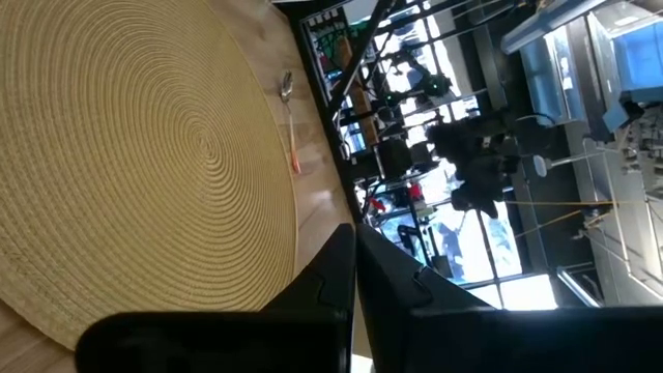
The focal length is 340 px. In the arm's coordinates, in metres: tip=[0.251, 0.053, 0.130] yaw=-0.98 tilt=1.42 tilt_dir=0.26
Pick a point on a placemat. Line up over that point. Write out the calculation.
Placemat: at (136, 155)
Spot straight below the gripper: (54, 327)
Offset right in the picture ≈ -0.015 m (measured in the arm's xy plane; from this camera angle, the point appears right of the landing spot)
Offset up in the picture ≈ 0.111 m
Picture right, in the arm's axes = (cos(yaw), sin(yaw)) = (cos(-0.98), sin(-0.98)) = (0.557, -0.830)
Picture up, in the arm's axes = (-sin(yaw), cos(yaw)) = (0.830, 0.557)
Move = offset right · picture right + offset up · picture up = -0.015 · (0.557, -0.830) + 0.111 · (0.830, 0.557) = (0.084, 0.074) m
Target = tip + move = (0.251, 0.053) + (0.084, 0.074) = (0.335, 0.127) m
Length of the move = √(0.084² + 0.074²) = 0.112 m
Lined up to begin with (within 0.02 m)? 0.112 ≥ 0.02, so no
